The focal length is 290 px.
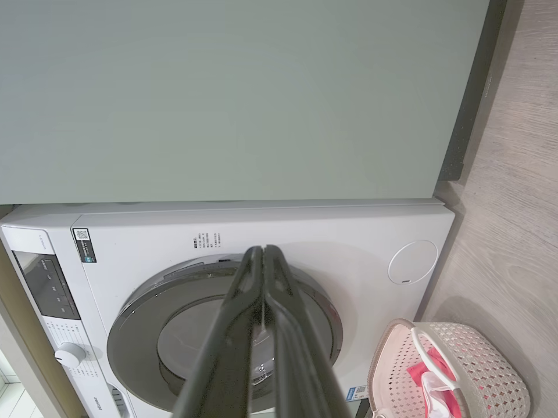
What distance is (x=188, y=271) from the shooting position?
1.616ft

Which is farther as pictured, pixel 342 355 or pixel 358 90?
pixel 342 355

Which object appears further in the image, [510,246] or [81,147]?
[510,246]

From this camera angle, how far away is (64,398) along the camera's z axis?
625mm

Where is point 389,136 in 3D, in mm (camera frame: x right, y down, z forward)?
(188, -123, 509)

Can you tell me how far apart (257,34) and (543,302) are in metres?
0.598

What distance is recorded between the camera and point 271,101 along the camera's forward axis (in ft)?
1.473

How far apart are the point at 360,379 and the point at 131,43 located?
909mm

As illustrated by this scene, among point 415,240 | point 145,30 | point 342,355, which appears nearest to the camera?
point 145,30

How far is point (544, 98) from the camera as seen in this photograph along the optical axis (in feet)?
1.512

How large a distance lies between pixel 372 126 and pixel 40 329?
2.606ft

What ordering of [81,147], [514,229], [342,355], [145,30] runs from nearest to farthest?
1. [145,30]
2. [81,147]
3. [514,229]
4. [342,355]

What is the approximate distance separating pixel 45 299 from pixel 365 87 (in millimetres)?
694

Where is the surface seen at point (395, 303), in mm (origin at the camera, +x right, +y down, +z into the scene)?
(274, 224, 664)

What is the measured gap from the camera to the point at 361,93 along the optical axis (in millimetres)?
471

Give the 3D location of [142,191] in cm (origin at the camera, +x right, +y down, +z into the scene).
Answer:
(-22.6, -2.9, 46.0)

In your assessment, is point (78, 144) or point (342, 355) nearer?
point (78, 144)

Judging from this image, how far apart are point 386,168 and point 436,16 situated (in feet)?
0.771

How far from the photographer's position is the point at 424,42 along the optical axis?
462 mm

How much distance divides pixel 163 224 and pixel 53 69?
0.263 m

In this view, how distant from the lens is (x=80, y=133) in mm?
410

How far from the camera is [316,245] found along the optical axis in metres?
0.552

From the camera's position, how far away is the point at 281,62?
43.1 cm
